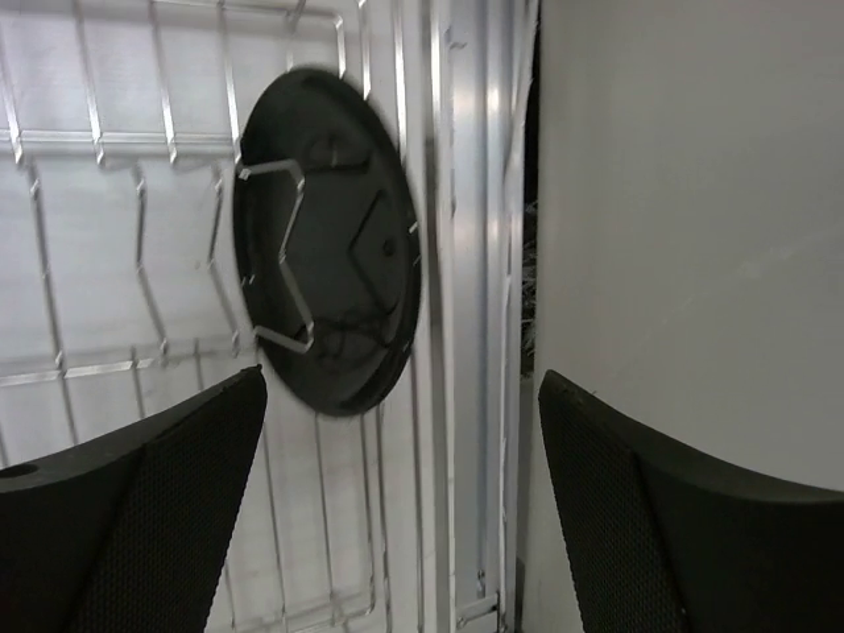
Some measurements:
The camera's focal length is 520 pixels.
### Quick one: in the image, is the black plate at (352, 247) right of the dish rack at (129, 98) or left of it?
right

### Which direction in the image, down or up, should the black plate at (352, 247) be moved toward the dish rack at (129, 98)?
up

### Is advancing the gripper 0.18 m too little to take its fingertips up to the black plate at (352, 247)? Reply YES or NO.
NO

